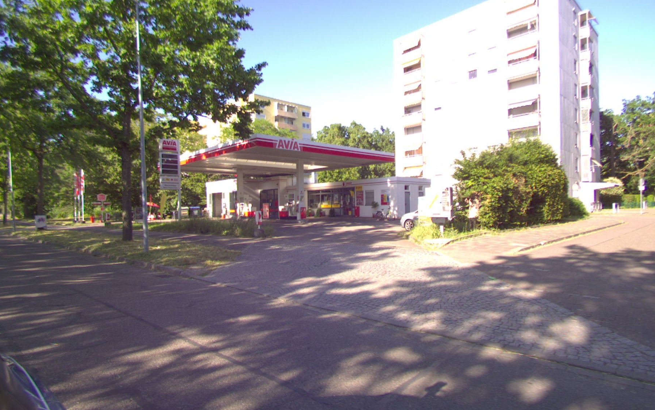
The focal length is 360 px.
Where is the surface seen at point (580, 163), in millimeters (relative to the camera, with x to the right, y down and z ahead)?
(29930, -4805, 43394)

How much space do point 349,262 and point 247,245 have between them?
6172 millimetres

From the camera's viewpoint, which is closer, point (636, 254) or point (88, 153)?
point (636, 254)

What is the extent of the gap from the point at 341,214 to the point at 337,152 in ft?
29.3

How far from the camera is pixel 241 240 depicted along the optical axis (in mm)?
16343

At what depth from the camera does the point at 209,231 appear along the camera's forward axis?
20442 mm

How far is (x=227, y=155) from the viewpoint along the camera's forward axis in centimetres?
2526

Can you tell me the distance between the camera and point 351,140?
192ft

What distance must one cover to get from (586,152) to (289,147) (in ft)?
128

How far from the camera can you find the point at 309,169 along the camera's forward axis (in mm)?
35861

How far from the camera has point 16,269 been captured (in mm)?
9747

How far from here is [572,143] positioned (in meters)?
40.9

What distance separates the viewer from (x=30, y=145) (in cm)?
2467

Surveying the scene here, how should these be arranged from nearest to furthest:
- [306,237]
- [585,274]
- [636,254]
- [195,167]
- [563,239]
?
1. [585,274]
2. [636,254]
3. [563,239]
4. [306,237]
5. [195,167]

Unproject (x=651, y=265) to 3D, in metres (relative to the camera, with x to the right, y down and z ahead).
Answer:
(6.93, 1.26, 7.87)

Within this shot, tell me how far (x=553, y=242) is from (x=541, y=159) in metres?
8.27

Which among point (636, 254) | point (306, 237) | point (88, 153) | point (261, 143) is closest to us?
point (636, 254)

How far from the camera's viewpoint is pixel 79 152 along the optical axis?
26096mm

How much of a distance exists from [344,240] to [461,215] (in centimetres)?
483

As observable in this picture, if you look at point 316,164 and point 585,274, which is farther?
point 316,164

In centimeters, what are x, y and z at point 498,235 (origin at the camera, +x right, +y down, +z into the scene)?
(624, 110, 1334)

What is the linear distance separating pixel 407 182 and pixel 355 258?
20.5m
